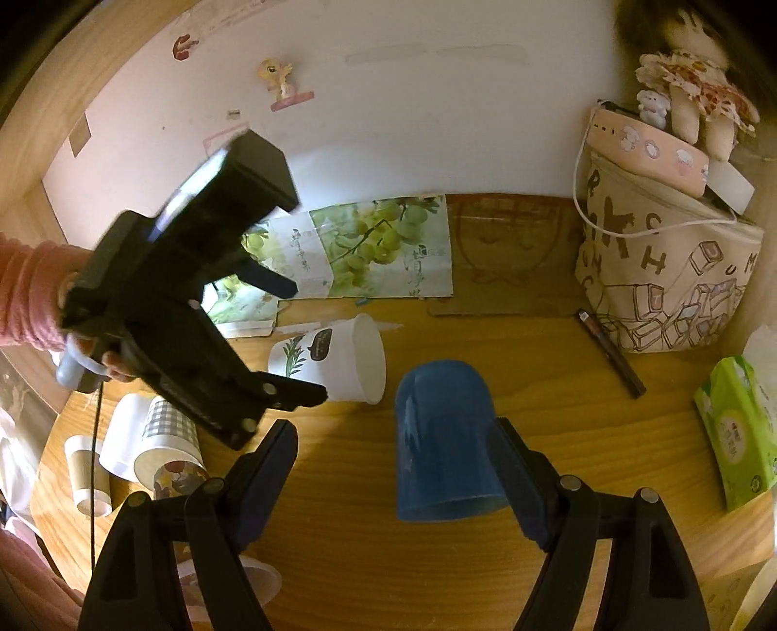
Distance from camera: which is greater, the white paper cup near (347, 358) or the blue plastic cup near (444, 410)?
The white paper cup.
